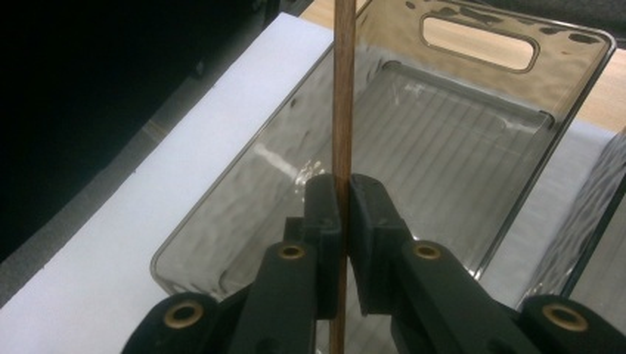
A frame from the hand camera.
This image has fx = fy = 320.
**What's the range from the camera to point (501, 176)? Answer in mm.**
232 mm

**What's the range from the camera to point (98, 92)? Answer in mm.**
1018 mm

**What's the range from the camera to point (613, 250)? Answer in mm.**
196 mm

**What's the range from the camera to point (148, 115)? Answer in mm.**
1196 mm

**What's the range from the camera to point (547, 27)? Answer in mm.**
197 mm

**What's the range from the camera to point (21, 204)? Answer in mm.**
1061 mm

